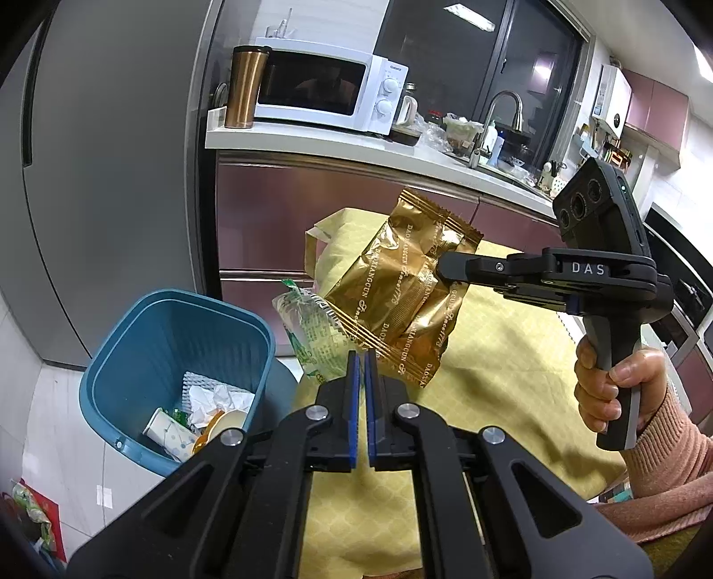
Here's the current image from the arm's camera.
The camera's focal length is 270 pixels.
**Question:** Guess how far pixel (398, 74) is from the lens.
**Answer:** Approximately 25 in.

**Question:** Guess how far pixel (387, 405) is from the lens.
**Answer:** Approximately 3 in.

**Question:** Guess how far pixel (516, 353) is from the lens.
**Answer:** Approximately 11 in.

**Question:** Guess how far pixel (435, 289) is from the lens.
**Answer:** Approximately 7 in.

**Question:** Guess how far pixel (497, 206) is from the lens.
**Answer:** Approximately 30 in.

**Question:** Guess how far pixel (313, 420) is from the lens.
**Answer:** Approximately 3 in.

